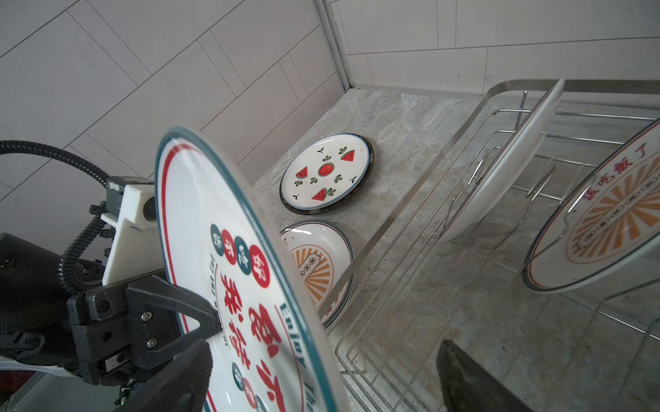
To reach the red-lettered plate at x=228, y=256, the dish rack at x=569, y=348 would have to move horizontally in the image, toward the left.
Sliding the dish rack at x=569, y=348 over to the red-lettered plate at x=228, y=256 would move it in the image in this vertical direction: up.
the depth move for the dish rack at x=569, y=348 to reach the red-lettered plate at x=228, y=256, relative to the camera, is closer
